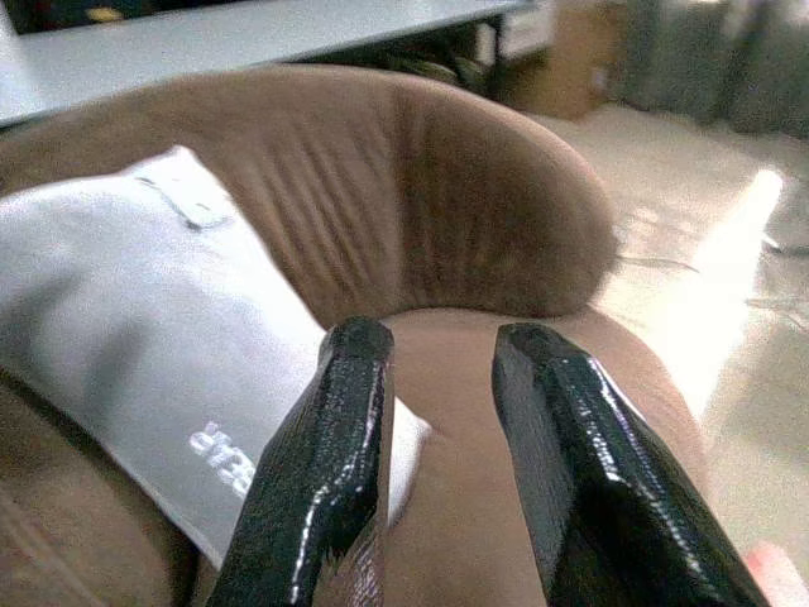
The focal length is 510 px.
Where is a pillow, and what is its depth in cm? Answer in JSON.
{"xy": [114, 318], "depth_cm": 38.4}
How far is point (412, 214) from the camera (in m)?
0.75
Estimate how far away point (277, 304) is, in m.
0.48
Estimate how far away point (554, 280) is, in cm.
75.1
